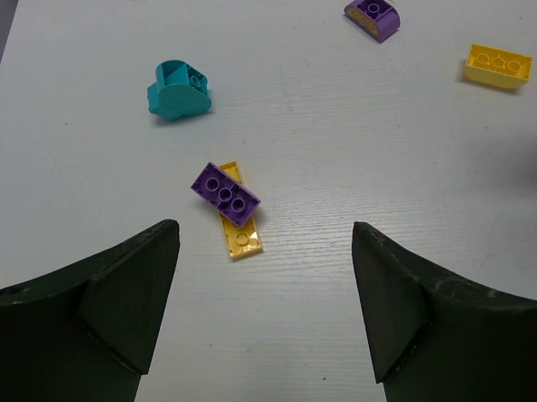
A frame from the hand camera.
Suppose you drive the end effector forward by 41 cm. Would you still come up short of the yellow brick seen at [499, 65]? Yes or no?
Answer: No.
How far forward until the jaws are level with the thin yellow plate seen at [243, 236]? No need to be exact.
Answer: Around 10 cm.
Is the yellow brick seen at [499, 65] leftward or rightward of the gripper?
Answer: Right.
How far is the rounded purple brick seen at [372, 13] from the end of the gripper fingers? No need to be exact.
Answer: Around 36 cm.
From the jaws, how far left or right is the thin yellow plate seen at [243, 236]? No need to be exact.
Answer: 3 cm left.
